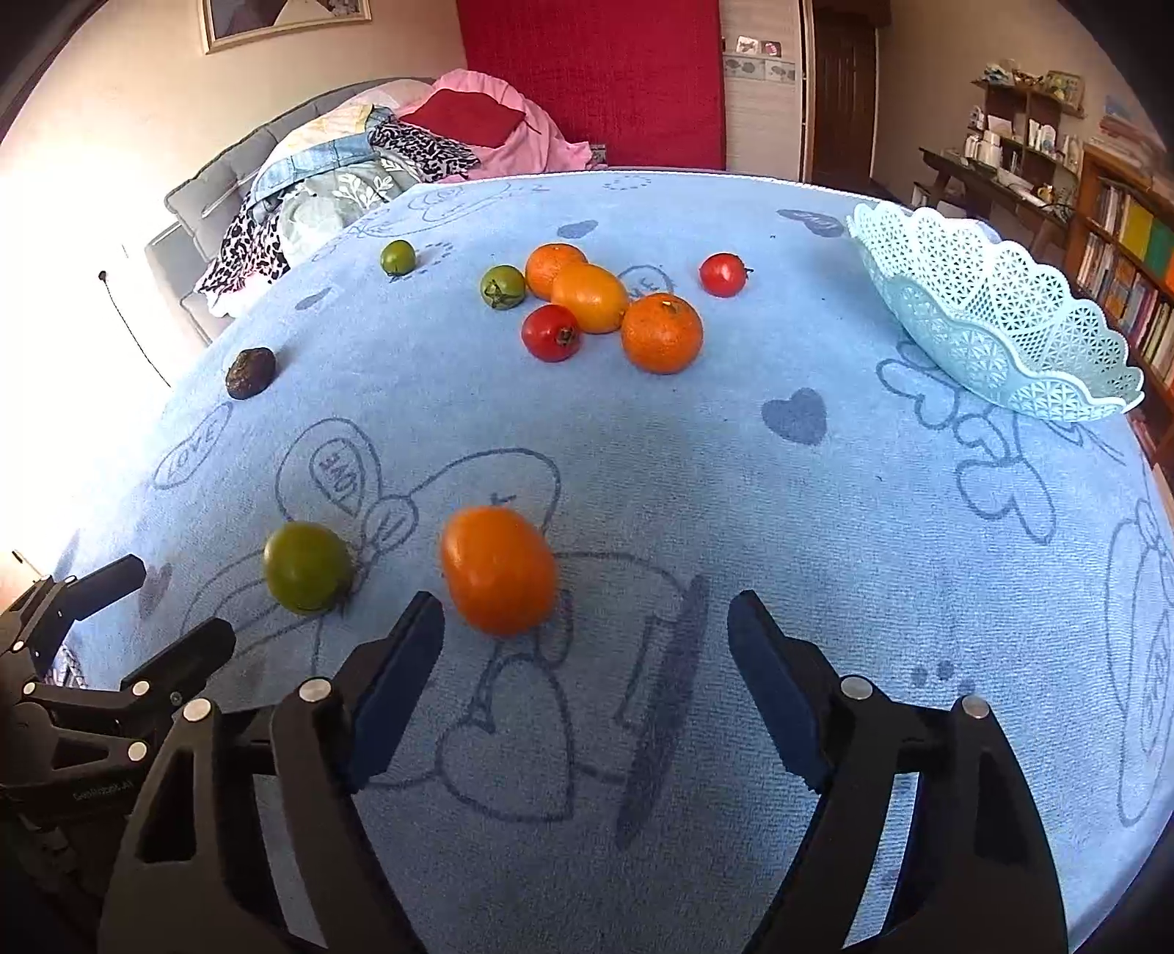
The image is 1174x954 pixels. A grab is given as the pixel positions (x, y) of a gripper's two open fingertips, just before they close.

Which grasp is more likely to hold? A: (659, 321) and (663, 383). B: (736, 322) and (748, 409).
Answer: A

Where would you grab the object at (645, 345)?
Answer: [[605, 352], [716, 349]]

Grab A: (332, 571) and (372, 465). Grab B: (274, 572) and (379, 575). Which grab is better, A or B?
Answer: B

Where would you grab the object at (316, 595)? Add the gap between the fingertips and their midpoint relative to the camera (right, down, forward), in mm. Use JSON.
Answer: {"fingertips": [[281, 638], [360, 524]], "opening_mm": 57, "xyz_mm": [-101, 38, 150]}

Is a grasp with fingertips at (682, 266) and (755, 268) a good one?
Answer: No

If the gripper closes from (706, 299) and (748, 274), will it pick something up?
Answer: Yes

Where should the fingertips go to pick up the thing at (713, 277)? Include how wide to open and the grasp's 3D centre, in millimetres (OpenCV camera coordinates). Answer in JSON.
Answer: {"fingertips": [[670, 282], [771, 285]], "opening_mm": 63, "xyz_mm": [84, -119, 244]}

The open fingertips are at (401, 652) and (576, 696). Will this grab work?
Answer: No

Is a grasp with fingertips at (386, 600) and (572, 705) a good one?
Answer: No

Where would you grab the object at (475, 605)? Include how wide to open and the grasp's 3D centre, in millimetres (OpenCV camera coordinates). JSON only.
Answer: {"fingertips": [[436, 633], [580, 543]], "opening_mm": 56, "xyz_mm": [-23, 34, 141]}

